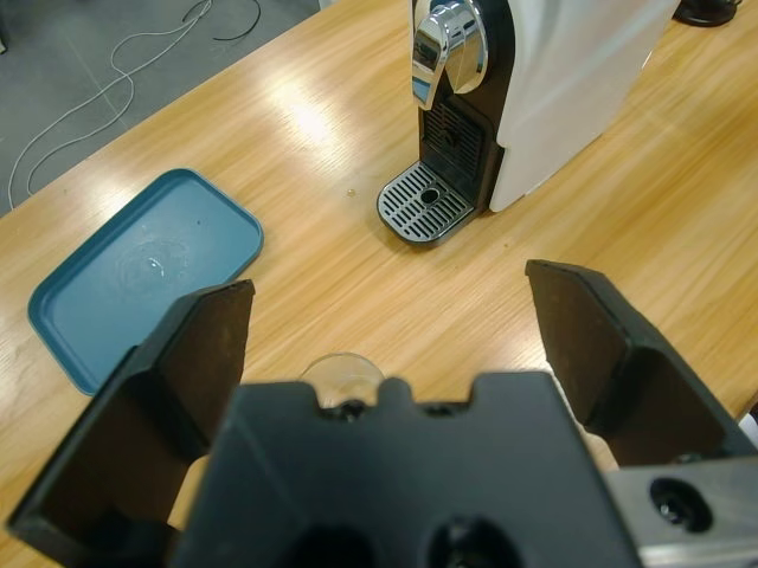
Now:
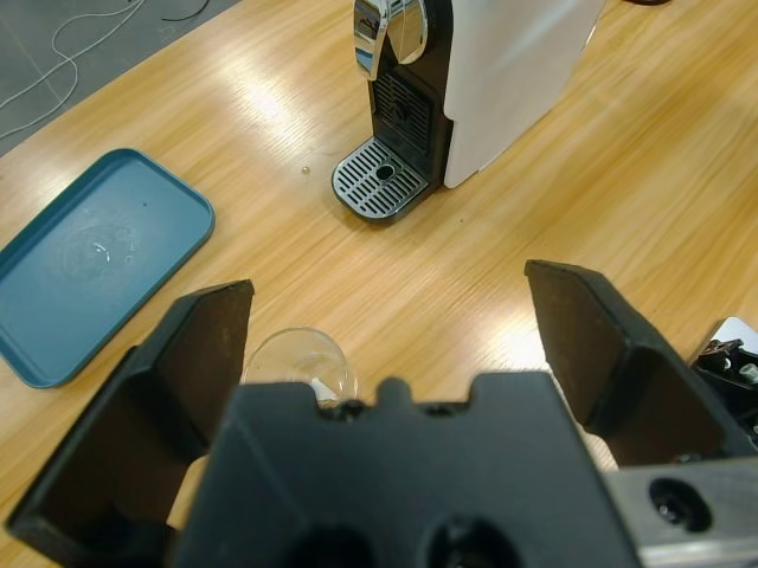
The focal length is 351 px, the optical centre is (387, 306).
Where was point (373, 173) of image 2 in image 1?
[418, 196]
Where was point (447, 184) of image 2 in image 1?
[492, 208]
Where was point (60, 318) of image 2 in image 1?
[116, 328]
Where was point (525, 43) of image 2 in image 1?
[582, 72]
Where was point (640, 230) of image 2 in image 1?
[697, 260]
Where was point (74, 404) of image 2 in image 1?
hidden
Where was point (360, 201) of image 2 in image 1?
[404, 224]
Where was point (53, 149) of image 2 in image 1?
[115, 167]
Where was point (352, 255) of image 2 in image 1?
[394, 277]
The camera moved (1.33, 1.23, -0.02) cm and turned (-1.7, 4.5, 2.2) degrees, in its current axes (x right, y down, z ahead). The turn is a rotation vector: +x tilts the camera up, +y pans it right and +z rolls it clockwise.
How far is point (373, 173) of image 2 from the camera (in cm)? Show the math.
Match in image 1: (418, 196)
Lens distortion: small
With the camera's turn undone = (418, 196) rotated by (1.7, -4.5, -2.2) degrees = (386, 184)
Parallax in x = 386 - 373 = 13 px
Pixels from centre = 386 - 387 = -1 px
Depth = (focal length * move right - pixels from centre * move ahead) / parallax = (351 * 1.33 - (-1) * (-0.02)) / 13 = (466.83 - 0.02) / 13 = 466.81 / 13 = 35.9 cm
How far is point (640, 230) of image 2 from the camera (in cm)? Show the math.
Match in image 1: (697, 260)
Lens distortion: small
With the camera's turn undone = (697, 260) rotated by (1.7, -4.5, -2.2) degrees = (650, 242)
Parallax in y = 242 - 230 = 12 px
Pixels from centre = 242 - 306 = -64 px
Depth = (focal length * move down - pixels from centre * move ahead) / parallax = (351 * 1.23 - (-64) * (-0.02)) / 12 = (431.73 - 1.28) / 12 = 430.45 / 12 = 35.9 cm
